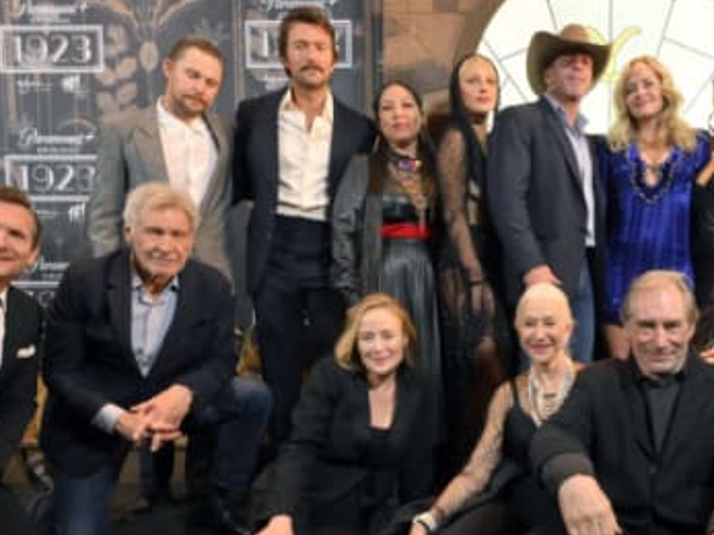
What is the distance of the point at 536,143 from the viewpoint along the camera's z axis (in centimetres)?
294

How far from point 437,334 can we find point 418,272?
0.21 m

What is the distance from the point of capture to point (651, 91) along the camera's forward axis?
2815mm

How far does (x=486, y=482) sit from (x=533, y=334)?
43 cm

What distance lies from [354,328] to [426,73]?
5.74ft

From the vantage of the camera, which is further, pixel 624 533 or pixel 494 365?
pixel 494 365

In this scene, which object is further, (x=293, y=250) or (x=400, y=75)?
(x=400, y=75)

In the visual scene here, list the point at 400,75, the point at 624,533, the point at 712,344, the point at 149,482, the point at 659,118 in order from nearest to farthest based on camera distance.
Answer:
the point at 624,533 < the point at 712,344 < the point at 659,118 < the point at 149,482 < the point at 400,75

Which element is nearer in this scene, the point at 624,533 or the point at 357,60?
the point at 624,533

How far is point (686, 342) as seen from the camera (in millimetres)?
1982

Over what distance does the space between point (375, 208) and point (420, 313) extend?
0.37 m

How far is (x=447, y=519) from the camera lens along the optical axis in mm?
2474

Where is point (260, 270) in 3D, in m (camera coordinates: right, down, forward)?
(-0.32, 0.01, 3.23)

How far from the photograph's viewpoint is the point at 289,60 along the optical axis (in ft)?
10.6

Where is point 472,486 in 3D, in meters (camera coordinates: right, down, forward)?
(0.31, 0.58, 2.48)

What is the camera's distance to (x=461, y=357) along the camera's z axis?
299cm

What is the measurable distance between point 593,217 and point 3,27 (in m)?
2.93

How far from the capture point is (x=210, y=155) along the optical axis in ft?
10.9

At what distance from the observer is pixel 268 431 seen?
140 inches

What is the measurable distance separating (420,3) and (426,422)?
205cm

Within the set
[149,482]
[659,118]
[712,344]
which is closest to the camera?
[712,344]

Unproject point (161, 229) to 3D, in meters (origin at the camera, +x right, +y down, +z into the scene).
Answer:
(-0.55, -0.11, 2.78)

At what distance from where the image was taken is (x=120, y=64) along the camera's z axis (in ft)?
14.6
